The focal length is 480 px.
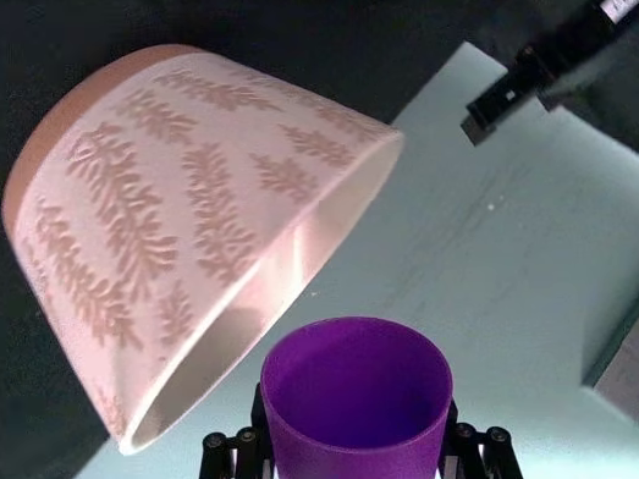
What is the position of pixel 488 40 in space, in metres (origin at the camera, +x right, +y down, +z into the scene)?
(0.288, -0.339, 0.805)

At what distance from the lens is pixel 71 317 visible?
4.90 inches

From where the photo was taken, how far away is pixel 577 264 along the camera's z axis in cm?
83.5

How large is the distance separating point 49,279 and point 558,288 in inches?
33.56

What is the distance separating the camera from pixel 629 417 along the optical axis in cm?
77.9

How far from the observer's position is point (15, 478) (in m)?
0.343

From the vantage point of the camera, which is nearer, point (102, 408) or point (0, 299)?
point (102, 408)

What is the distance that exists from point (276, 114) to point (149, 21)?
5.1 cm

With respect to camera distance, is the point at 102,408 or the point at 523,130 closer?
the point at 102,408

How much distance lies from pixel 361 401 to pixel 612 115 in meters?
0.823

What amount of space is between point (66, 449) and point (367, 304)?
1.706 feet

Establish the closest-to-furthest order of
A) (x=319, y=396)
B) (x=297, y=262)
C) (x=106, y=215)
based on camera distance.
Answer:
(x=106, y=215), (x=319, y=396), (x=297, y=262)

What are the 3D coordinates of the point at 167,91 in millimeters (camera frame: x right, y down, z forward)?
(-41, -40, 129)

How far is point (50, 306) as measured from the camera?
5.23 inches

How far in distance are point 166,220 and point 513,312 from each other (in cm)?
80.7

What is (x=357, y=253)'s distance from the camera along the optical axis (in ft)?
2.746

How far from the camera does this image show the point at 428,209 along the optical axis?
85.1 centimetres

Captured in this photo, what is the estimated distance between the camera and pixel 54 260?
0.413 feet

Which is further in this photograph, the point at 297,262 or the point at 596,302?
the point at 596,302

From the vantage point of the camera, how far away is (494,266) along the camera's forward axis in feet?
2.733

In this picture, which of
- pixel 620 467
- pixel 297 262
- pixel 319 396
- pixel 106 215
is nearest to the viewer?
pixel 106 215

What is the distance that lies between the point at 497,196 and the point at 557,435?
1.331ft

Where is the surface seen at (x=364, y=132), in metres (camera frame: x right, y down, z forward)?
(0.012, -0.029, 0.130)
